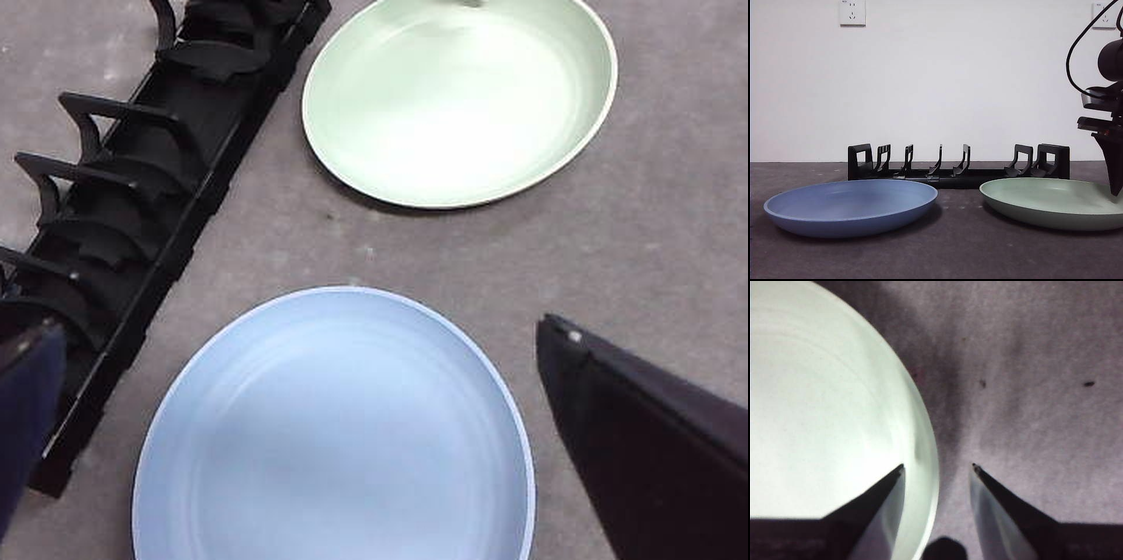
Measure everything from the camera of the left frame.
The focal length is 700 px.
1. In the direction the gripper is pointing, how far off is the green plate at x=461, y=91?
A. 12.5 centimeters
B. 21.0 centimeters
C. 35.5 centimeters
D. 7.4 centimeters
C. 35.5 centimeters
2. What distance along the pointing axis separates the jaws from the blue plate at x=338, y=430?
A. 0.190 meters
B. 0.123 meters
A. 0.190 meters
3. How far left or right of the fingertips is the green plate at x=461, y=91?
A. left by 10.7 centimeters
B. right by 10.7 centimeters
B. right by 10.7 centimeters
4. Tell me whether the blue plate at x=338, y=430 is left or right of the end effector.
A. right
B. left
A. right
